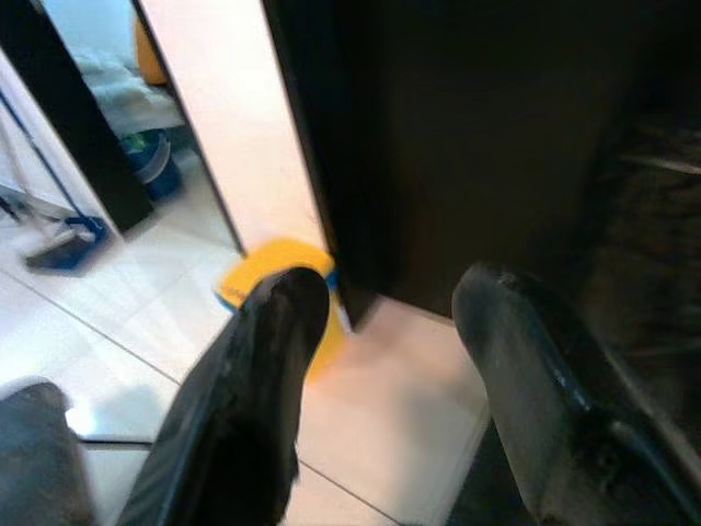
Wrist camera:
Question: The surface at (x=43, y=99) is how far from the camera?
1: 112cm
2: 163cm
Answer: 1

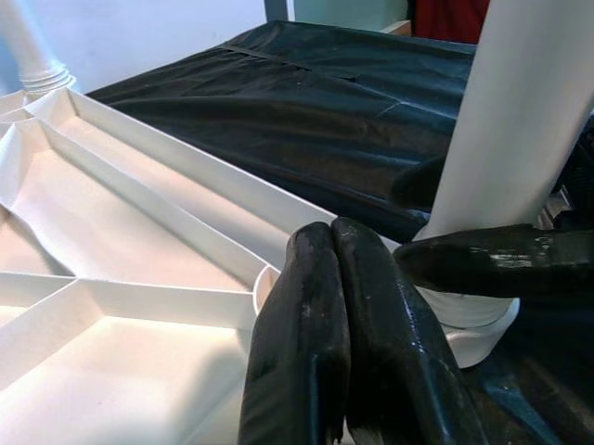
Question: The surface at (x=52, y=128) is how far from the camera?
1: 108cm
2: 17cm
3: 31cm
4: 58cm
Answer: 3

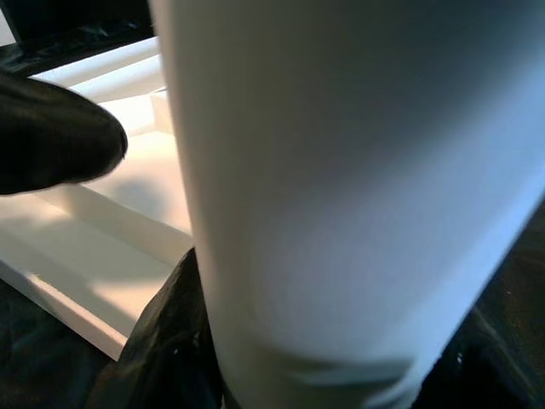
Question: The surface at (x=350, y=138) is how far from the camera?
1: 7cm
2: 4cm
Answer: 2

